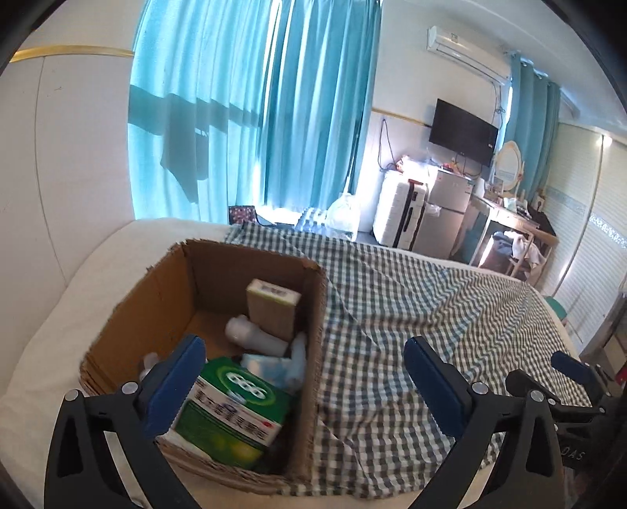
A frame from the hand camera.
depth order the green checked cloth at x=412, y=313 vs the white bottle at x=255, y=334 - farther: the green checked cloth
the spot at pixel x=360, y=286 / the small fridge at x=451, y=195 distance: 164.6 cm
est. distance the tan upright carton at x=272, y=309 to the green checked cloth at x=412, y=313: 29.6 cm
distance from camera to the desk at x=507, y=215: 151.8 cm
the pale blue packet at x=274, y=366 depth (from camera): 26.2 cm
